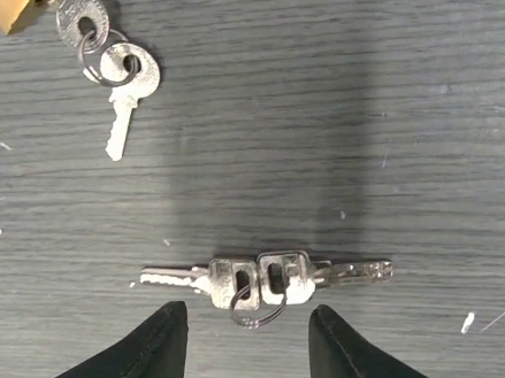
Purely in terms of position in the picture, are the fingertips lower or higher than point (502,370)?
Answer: In the picture, the fingertips appear higher than point (502,370).
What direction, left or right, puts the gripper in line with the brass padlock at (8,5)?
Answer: I'm going with left.
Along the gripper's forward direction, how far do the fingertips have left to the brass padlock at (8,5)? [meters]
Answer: 0.040 m more.
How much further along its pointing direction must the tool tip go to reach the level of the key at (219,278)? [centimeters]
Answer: Estimated 1.6 cm.
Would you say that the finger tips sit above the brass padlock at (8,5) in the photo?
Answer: No.
